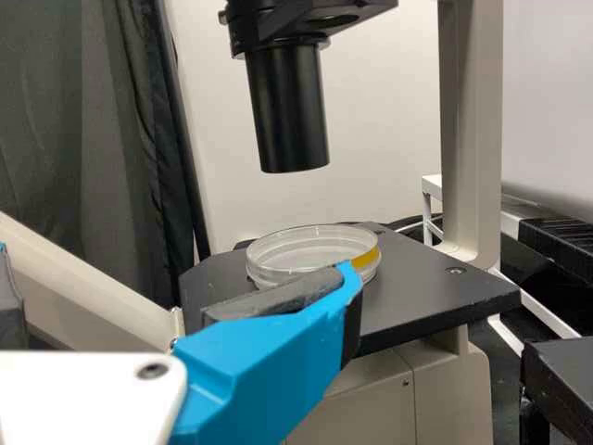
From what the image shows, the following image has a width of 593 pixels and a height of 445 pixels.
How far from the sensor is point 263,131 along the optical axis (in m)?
0.241

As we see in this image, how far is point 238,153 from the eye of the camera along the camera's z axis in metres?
1.058

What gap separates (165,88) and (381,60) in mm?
525

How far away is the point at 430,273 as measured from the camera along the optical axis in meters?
0.263

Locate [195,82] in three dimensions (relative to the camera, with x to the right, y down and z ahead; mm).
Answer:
(-234, -330, 1006)

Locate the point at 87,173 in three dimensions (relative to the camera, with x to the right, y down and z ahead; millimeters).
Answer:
(-374, -83, 761)

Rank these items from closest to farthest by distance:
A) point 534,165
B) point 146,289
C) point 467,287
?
point 467,287
point 534,165
point 146,289

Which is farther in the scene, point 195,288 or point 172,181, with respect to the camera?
point 172,181

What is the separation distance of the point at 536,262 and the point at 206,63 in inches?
31.91

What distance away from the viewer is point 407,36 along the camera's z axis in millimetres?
1031

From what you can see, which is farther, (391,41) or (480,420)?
(391,41)

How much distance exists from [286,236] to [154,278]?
74.9 cm

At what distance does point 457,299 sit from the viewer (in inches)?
8.90

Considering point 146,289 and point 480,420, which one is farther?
point 146,289

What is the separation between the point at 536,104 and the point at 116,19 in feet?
2.720

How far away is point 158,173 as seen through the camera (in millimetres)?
989

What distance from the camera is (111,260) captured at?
805 mm

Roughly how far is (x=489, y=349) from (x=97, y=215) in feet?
2.232

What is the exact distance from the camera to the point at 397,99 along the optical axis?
1.065m

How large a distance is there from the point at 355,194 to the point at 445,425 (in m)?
0.866

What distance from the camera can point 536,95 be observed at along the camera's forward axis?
430 mm

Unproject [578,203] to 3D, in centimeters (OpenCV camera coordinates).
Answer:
(25.3, -1.4, 37.2)

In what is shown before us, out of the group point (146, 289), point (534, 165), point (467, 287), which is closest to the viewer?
point (467, 287)
